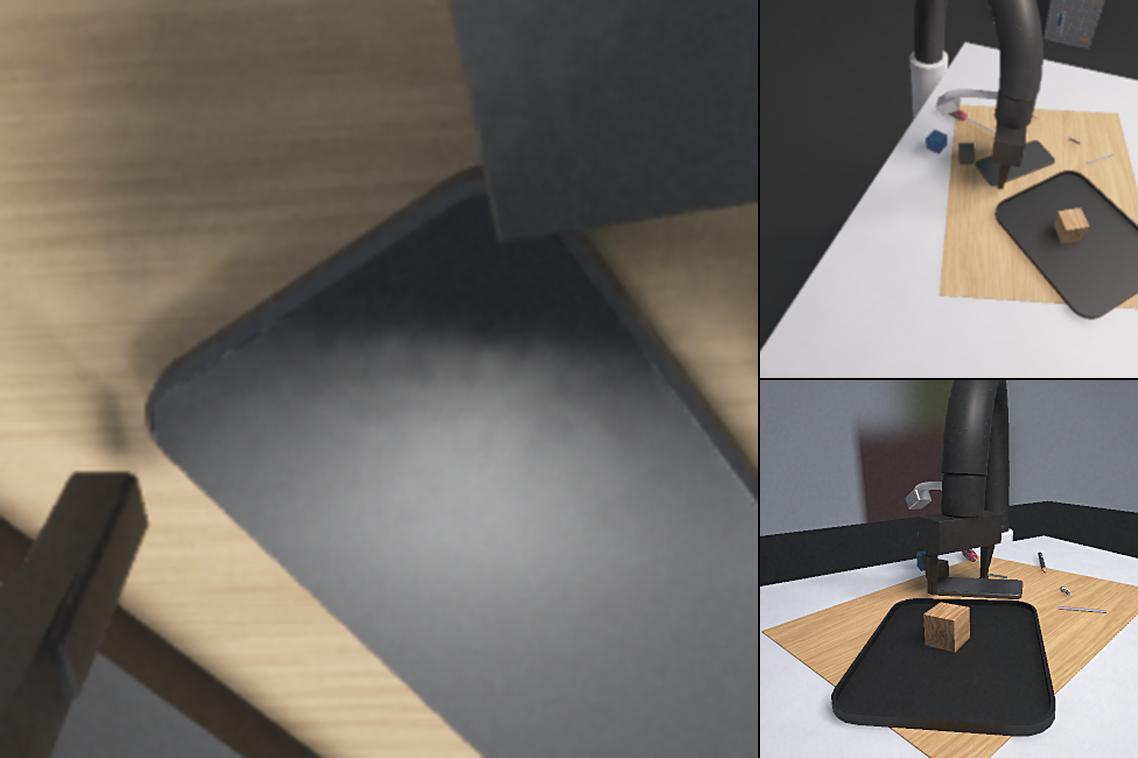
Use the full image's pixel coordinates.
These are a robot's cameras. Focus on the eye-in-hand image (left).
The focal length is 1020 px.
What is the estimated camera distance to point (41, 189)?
145mm

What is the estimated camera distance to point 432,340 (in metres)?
0.139

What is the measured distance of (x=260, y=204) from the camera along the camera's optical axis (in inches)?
5.56

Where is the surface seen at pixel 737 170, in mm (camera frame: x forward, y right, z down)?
(97, 36, -21)

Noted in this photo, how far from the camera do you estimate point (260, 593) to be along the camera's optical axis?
18.2 cm

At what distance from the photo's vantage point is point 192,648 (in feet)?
0.632

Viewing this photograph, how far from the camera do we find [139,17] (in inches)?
5.10

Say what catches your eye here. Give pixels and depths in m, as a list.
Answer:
- cube [624,44]: 0.093 m
- phone [547,534]: 0.155 m

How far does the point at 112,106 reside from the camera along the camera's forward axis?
137mm

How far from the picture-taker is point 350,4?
4.90 inches
